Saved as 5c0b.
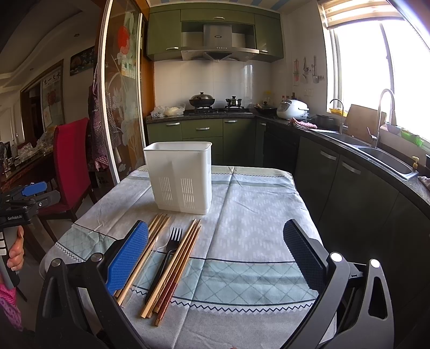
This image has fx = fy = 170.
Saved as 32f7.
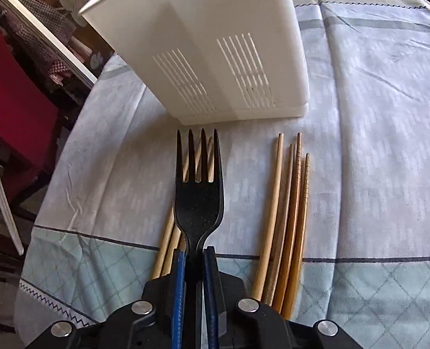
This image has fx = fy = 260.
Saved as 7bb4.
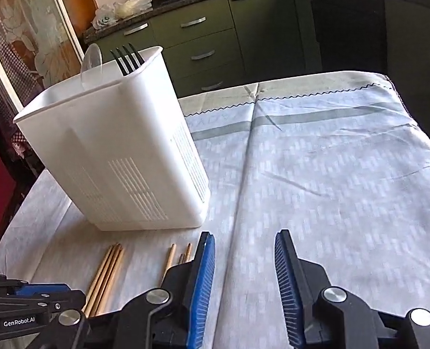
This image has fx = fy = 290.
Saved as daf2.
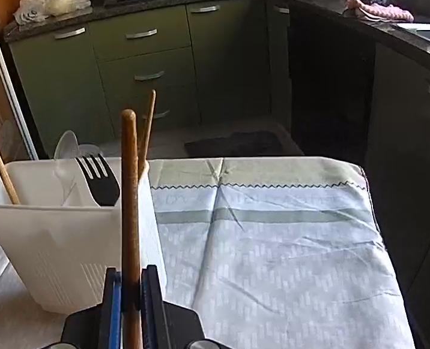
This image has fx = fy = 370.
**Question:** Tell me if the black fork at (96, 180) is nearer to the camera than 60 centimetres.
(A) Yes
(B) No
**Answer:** A

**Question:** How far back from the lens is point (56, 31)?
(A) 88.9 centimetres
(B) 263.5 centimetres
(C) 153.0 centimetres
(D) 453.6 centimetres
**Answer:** C

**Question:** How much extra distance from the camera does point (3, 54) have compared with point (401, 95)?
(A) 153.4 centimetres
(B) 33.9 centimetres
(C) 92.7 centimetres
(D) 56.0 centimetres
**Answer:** D

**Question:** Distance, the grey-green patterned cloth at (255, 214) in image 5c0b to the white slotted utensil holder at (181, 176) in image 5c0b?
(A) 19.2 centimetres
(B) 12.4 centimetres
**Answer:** A

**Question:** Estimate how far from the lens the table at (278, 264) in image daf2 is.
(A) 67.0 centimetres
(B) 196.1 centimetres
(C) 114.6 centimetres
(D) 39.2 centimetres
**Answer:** D

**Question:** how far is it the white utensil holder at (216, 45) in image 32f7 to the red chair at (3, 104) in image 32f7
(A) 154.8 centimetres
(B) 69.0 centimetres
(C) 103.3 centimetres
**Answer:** C

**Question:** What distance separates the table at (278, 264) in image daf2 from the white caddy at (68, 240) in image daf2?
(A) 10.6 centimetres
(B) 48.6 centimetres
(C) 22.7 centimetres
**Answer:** C

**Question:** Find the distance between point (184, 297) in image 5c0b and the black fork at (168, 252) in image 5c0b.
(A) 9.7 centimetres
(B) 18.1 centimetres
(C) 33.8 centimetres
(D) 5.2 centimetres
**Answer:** A

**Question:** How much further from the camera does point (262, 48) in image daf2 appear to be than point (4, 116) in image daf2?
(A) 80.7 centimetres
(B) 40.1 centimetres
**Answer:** B

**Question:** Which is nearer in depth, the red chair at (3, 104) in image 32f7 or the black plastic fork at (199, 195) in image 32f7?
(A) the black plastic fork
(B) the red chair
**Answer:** A

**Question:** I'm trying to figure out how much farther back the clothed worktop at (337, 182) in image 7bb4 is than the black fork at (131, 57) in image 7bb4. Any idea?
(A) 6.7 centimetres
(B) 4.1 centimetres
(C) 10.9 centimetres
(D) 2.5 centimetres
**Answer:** B

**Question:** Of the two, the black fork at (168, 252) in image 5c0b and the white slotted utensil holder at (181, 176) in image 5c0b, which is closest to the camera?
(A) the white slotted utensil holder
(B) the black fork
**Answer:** B

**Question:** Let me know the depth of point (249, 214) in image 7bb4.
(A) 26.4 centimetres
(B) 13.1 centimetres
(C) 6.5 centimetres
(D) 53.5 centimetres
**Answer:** A

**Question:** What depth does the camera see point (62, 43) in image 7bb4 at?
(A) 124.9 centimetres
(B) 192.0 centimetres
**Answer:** A

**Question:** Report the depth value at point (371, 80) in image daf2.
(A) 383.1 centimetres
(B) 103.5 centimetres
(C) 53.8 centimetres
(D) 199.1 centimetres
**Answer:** B

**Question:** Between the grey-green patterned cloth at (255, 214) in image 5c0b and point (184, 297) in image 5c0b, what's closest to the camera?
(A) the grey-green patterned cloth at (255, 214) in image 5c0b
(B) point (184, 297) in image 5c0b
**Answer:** B

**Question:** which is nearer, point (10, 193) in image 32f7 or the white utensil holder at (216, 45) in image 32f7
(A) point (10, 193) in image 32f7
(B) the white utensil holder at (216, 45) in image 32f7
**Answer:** B

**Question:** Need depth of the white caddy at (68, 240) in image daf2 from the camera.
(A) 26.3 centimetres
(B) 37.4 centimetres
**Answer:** A

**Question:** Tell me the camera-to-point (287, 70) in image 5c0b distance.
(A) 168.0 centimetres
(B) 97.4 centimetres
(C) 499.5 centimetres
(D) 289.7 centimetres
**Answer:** A

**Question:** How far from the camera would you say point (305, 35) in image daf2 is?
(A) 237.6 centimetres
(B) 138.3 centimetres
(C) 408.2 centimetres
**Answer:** B

